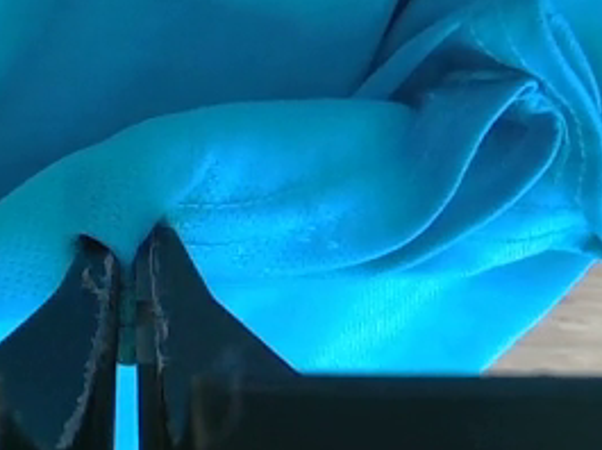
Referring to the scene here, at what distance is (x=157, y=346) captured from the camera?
9.2cm

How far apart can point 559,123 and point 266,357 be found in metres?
0.130

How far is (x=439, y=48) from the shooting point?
20.0 centimetres

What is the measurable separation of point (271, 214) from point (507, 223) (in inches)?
2.72

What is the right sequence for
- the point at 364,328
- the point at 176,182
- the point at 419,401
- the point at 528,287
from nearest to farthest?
the point at 419,401 → the point at 176,182 → the point at 364,328 → the point at 528,287

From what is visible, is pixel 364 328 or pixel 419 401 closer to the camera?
pixel 419 401

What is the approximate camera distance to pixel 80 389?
7.8cm

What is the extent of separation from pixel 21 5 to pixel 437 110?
0.091 m

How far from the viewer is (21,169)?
0.196 m

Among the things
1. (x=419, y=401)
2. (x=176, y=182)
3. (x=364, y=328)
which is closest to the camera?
(x=419, y=401)

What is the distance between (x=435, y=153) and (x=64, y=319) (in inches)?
4.43

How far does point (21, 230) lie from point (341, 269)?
73 millimetres

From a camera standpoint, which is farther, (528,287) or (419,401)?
(528,287)

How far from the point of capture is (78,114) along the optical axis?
7.68 inches

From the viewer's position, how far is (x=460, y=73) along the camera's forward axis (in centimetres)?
20.1

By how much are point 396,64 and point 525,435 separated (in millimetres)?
180

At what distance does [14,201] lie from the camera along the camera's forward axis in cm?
16.3

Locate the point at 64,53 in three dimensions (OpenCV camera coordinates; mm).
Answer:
(-51, -37, 185)

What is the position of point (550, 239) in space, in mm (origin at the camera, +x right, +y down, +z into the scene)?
(59, 3, 227)

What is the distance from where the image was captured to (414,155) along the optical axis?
19.3cm

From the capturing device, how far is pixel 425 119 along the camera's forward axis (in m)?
0.197

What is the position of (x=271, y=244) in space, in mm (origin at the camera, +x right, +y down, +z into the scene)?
(-6, 4, 175)
